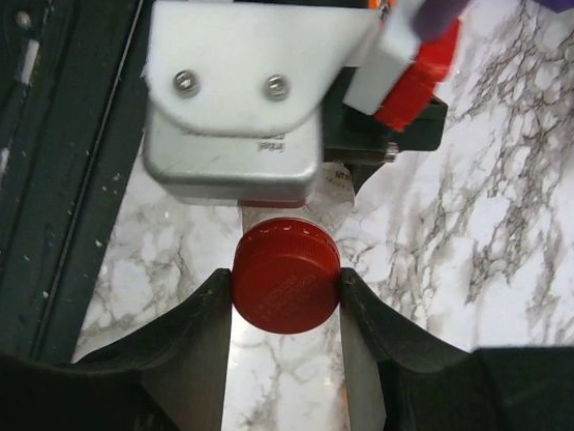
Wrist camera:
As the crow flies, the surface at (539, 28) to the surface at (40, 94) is 484 mm.
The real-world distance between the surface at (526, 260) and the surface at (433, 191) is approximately 145 mm.
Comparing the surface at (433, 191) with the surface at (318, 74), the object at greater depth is the surface at (433, 191).
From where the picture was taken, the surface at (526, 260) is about 448 mm away.
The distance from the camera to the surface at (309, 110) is 90 mm.
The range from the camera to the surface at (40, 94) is 355 mm.
